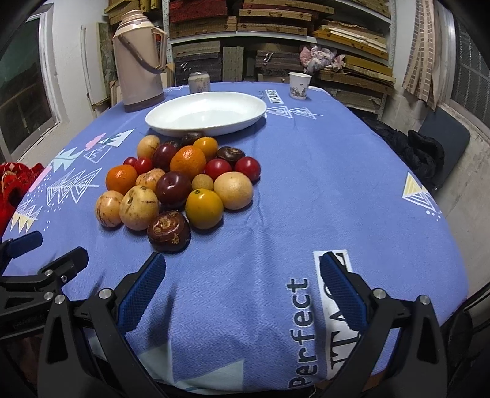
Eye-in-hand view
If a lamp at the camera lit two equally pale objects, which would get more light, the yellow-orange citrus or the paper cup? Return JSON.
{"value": "the yellow-orange citrus"}

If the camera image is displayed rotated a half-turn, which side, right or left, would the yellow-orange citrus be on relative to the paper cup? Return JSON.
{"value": "right"}

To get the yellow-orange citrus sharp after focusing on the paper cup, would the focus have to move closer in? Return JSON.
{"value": "yes"}

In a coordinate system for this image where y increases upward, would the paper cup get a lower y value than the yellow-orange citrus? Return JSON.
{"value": "no"}

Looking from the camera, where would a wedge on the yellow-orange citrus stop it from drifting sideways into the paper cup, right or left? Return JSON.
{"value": "right"}

